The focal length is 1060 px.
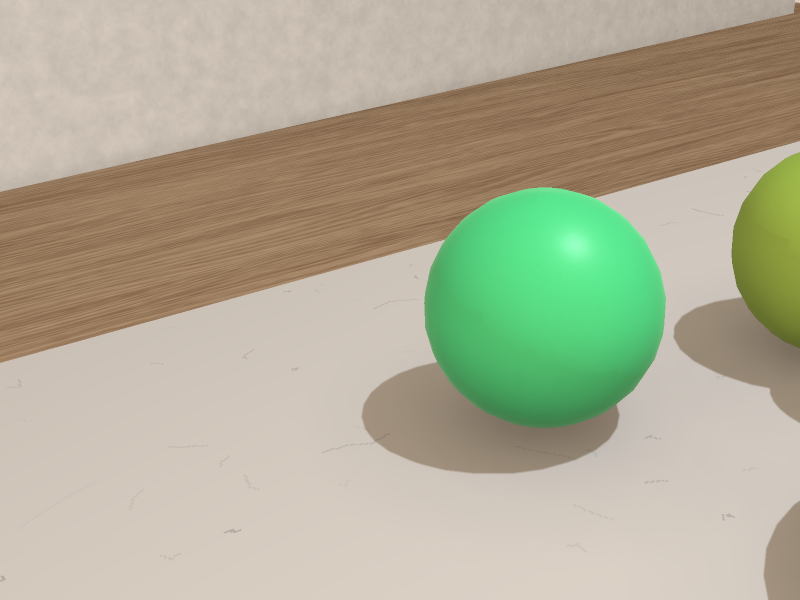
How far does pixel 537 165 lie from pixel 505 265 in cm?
287.1

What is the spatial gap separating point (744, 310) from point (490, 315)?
118mm

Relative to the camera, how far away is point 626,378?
236mm

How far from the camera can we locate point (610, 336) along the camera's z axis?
22.8 centimetres

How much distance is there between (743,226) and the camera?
27.7cm

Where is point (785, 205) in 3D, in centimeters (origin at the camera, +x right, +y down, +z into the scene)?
(9.6, -2.3, 26.4)

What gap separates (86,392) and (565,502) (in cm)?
13.4

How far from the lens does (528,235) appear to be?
0.756 ft

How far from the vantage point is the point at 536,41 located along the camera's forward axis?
418.8 centimetres

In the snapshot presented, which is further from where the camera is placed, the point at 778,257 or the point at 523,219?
the point at 778,257

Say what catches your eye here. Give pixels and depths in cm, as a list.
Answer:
- ball (544,307): 22.5 cm

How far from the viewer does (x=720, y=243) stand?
0.36m

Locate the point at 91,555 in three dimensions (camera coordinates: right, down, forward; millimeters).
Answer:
(-64, 53, 219)

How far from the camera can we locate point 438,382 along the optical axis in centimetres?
28.1

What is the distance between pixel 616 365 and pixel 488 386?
28mm

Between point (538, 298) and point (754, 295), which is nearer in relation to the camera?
point (538, 298)

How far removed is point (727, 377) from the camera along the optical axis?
0.28 metres

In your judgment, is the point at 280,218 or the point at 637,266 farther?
the point at 280,218
